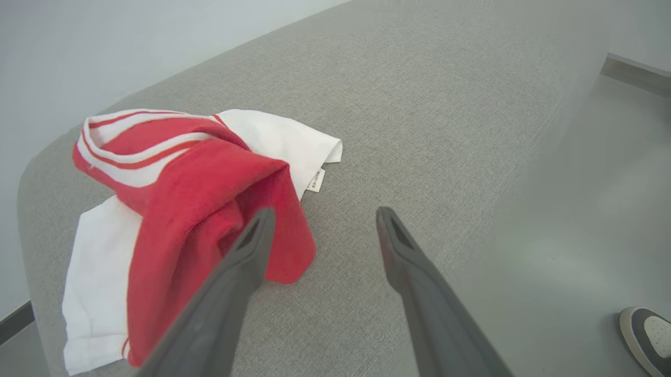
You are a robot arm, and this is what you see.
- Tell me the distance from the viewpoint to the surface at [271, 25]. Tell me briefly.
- 47.6 cm or so.
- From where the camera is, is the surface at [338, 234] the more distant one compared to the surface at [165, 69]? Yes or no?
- No
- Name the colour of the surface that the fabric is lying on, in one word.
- Gray
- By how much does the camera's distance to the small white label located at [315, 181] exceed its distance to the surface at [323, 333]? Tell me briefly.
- It's 6.0 cm farther away.
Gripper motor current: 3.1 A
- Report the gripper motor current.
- 3.1 A
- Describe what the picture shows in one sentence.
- A crumpled red and white cloth item lies on a gray surface in front of two dark gripper fingers, with part of a shoe visible on the floor at the right edge.
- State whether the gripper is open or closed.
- It is open
